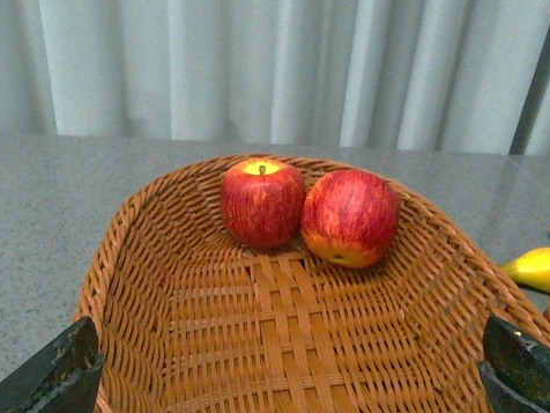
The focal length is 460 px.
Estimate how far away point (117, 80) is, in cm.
63.7
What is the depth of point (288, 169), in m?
0.36
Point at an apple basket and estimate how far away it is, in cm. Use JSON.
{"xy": [268, 373], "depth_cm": 26.7}
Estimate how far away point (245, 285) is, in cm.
33.9
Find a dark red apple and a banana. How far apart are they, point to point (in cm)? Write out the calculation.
Dark red apple: at (262, 191), depth ≈ 33.5 cm
Banana: at (548, 268), depth ≈ 35.3 cm
Offset in the image plane ≈ 22.9 cm
Depth offset = 35.3 − 33.5 = 1.8 cm
Distance = √(offset in the image plane² + depth offset²) = √(22.9² + 1.8²) = 23.0 cm
